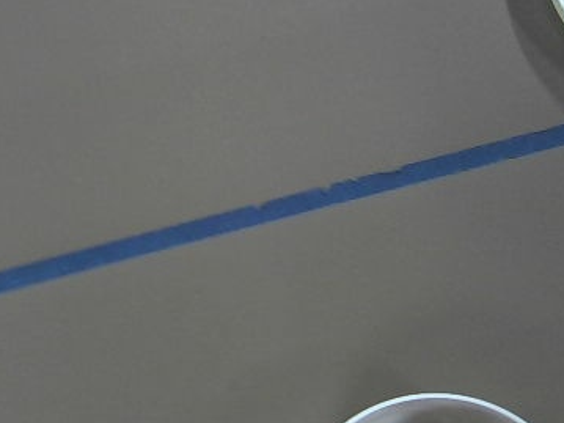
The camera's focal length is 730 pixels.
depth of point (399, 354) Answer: approximately 0.329 m
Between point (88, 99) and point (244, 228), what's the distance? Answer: approximately 0.095 m
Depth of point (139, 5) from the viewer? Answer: approximately 0.348 m
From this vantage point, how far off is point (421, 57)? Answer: approximately 0.349 m
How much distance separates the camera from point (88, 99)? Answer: approximately 0.341 m
